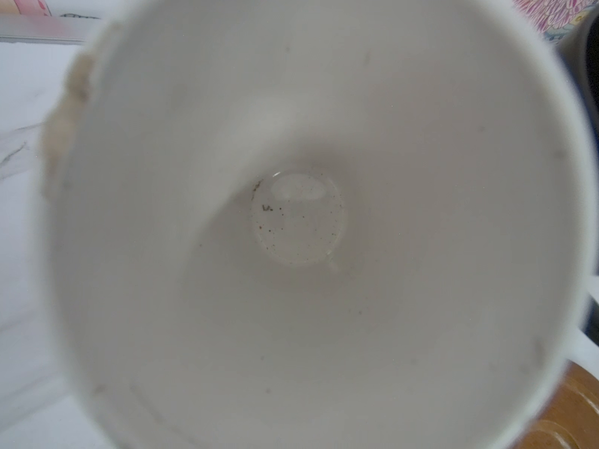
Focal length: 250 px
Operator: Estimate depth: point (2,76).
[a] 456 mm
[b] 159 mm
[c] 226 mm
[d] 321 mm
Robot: [b] 159 mm
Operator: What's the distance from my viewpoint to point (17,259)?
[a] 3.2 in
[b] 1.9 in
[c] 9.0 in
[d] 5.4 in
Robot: [d] 5.4 in
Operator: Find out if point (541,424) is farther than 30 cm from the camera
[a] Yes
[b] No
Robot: [b] No
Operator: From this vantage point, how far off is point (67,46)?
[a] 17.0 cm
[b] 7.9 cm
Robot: [a] 17.0 cm
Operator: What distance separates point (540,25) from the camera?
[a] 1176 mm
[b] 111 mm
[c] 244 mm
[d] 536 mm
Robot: [c] 244 mm
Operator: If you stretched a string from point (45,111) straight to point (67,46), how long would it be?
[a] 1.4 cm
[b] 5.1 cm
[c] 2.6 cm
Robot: [b] 5.1 cm
